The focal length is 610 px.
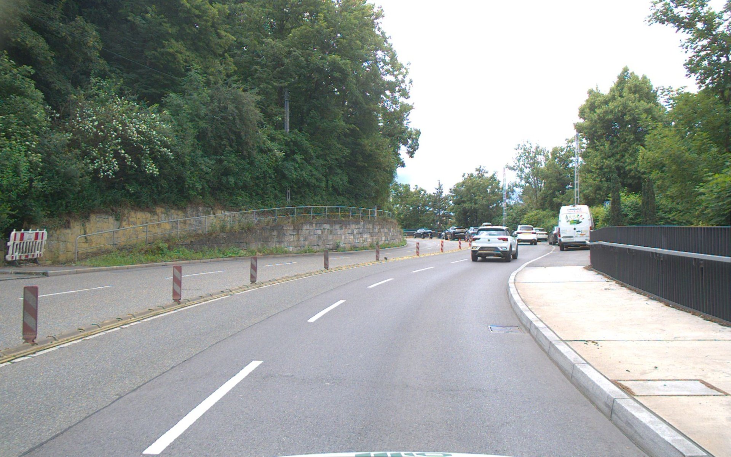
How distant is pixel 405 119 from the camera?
1822 inches

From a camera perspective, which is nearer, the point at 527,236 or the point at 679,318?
the point at 679,318

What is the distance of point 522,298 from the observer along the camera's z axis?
480 inches

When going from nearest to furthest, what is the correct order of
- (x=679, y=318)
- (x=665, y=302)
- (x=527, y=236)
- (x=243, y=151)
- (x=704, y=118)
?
(x=679, y=318)
(x=665, y=302)
(x=704, y=118)
(x=243, y=151)
(x=527, y=236)

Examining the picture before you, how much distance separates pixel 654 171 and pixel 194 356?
13.3 metres

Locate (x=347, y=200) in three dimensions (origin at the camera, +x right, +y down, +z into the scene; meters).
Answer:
(-1.78, -1.70, 44.61)

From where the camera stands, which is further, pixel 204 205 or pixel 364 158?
pixel 364 158

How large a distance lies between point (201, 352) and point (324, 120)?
1252 inches

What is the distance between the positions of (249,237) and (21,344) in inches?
897

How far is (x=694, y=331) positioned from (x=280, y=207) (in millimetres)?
29715

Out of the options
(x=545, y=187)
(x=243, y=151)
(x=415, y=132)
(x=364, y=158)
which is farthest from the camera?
(x=545, y=187)

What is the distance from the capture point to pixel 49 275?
665 inches

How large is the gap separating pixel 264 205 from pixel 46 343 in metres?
27.7

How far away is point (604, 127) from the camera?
5221 cm

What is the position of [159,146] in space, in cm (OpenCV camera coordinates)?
(-861, -305, 2496)

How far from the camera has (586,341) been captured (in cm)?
764

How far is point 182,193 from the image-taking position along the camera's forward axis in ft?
92.7

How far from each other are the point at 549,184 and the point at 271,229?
44.8 m

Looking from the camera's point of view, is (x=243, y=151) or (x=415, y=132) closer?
(x=243, y=151)

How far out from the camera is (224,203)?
31174 millimetres

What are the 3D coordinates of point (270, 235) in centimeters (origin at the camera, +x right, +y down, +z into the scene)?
(-521, 55, 3182)

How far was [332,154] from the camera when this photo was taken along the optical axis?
135 ft

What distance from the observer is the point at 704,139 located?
1565cm
